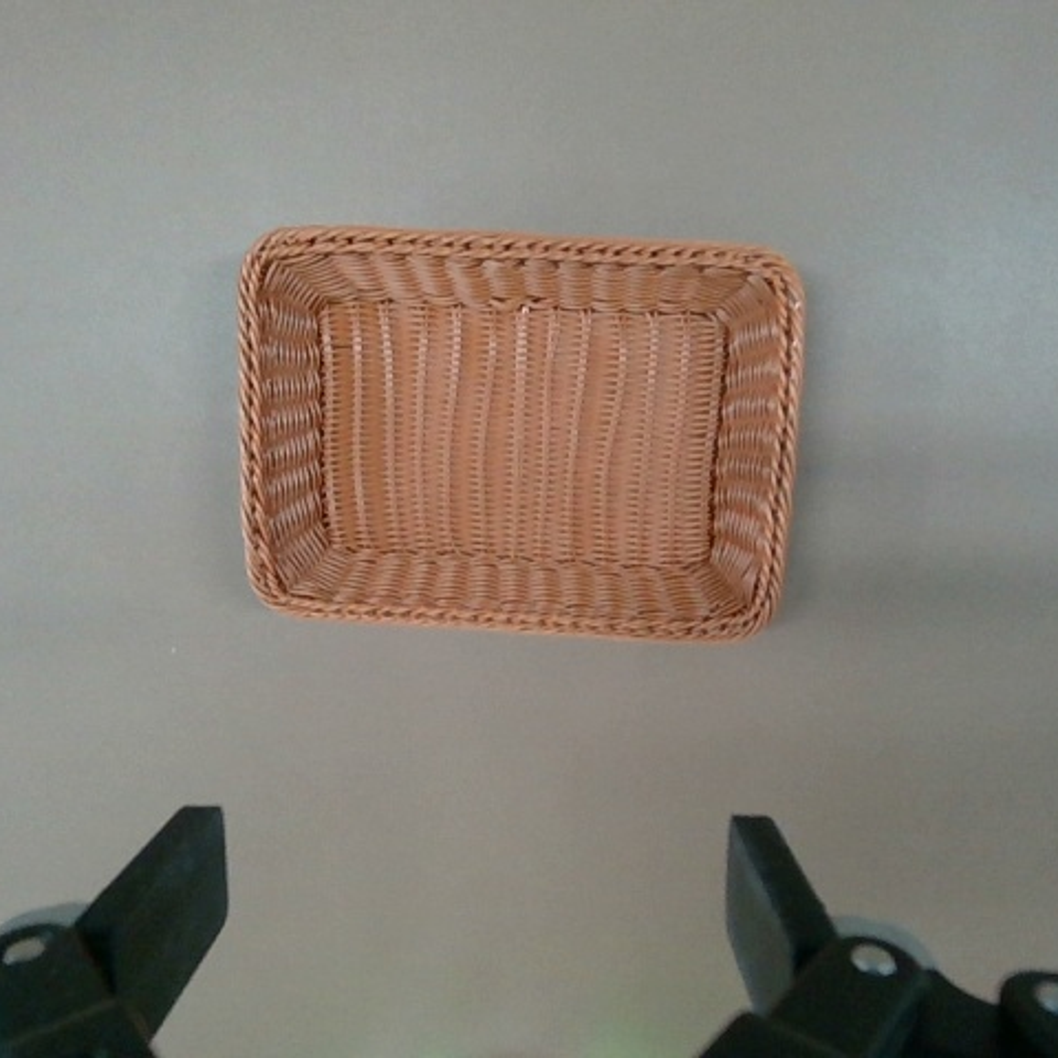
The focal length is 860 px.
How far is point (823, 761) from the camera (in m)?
0.622
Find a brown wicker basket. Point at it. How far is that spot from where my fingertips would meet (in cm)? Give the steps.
Where the fingertips would meet: pixel (478, 861), depth ≈ 16.4 cm
Brown wicker basket: pixel (508, 430), depth ≈ 58.6 cm
Ahead = object depth − fingertip depth = 58.6 − 16.4 = 42.2 cm
Right of the fingertips ≈ -0.6 cm
Down from the fingertips ≈ -13.6 cm
Total distance = √(ahead² + right² + down²) = √(42.2² + (-0.6)² + (-13.6)²) = 44.3 cm
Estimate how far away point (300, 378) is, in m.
0.570
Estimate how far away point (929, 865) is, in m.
0.632
